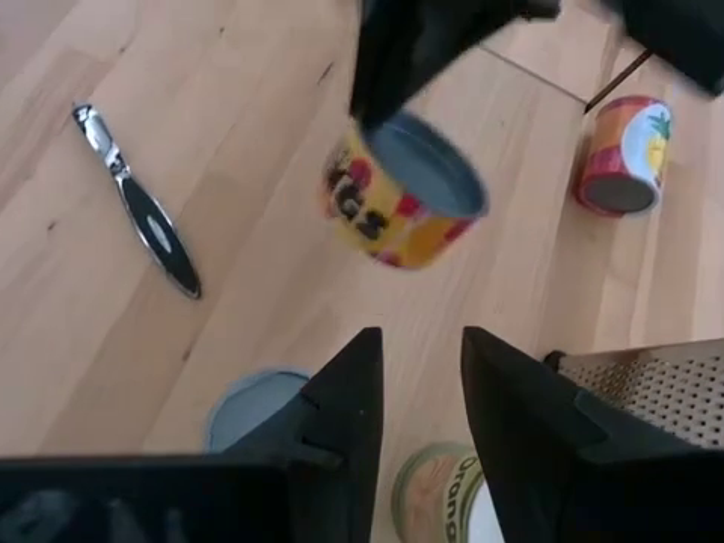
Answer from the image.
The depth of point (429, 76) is 18.3cm.
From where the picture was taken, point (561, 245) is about 41.1cm away.
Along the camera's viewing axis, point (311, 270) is 30.5cm out.
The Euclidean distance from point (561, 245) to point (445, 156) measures 24.1cm.
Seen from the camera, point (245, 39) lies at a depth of 39.8cm.
